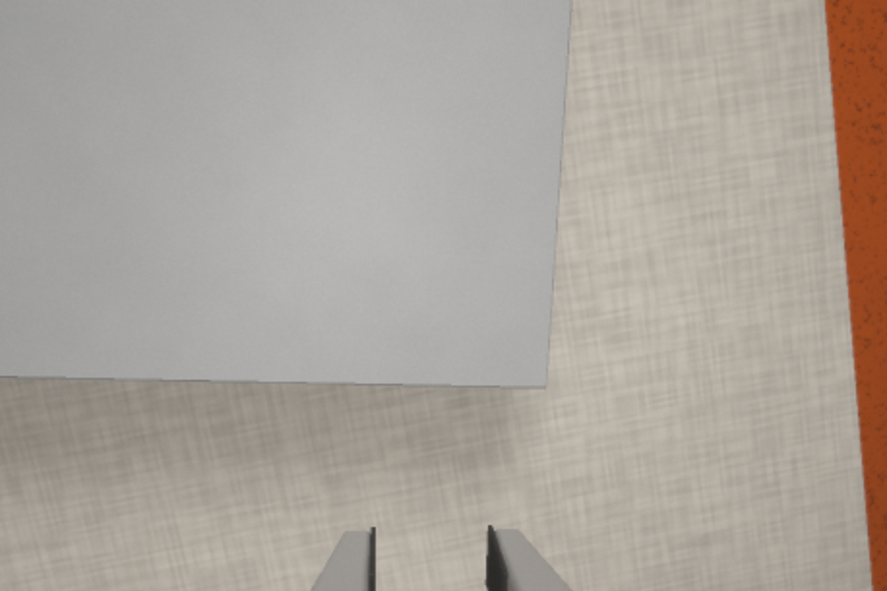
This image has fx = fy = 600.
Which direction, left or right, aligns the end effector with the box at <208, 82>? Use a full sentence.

In the photo, the box at <208, 82> is found to the left of the gripper.

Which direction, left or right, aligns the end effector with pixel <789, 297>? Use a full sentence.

In the photo, pixel <789, 297> is found to the right of the gripper.

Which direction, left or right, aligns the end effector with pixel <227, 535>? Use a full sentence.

In the photo, pixel <227, 535> is found to the left of the gripper.

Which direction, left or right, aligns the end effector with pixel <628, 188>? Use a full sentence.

In the photo, pixel <628, 188> is found to the right of the gripper.

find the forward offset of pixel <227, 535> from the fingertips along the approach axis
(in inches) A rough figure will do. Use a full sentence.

The approach depth from the fingertips to pixel <227, 535> is about 4 in.

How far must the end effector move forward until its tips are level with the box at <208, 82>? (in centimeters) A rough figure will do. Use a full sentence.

In the pointing direction, the distance still to close between the jaws and the box at <208, 82> is 6 cm.

